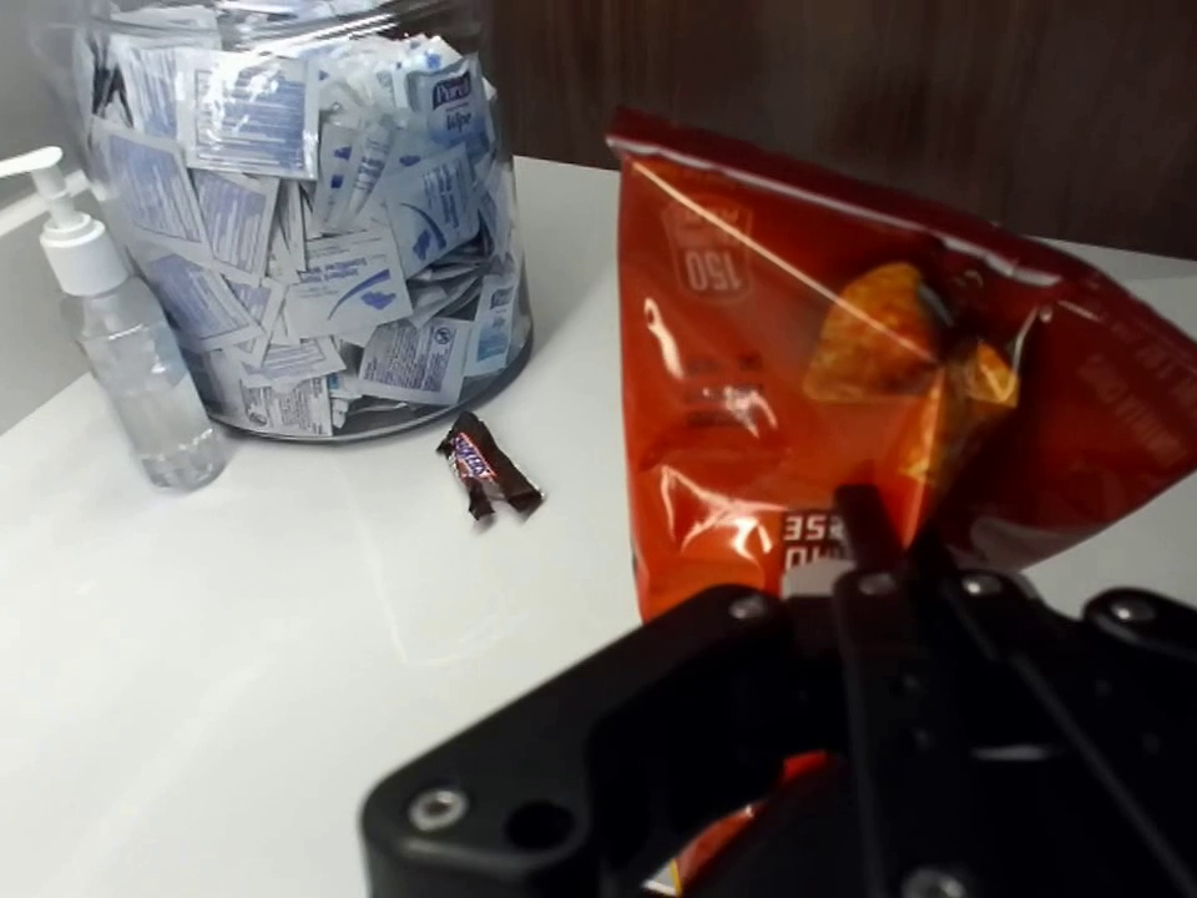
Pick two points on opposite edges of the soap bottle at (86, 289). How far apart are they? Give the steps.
Actual span ~ 17.9 cm
Edge pixels: (1, 161), (213, 479)
Span in the image = sqrt((213 - 1)**2 + (479 - 161)**2) = 382 px
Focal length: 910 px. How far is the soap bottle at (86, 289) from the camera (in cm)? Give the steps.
Distance = focal length * actual span / span in the image = 910 * 17.9 / 382 = 42.6 cm
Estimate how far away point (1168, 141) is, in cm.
68.4
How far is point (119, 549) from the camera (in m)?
0.467
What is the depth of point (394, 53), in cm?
43.9
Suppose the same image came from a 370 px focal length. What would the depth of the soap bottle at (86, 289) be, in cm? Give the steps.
Distance = focal length * actual span / span in the image = 370 * 17.9 / 382 = 17.3 cm
